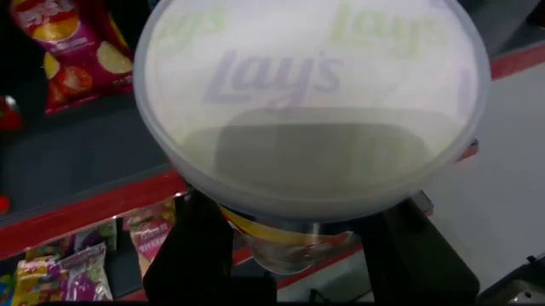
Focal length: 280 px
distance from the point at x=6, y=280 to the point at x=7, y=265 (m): 0.039
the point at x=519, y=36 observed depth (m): 0.512
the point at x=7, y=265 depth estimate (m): 0.671
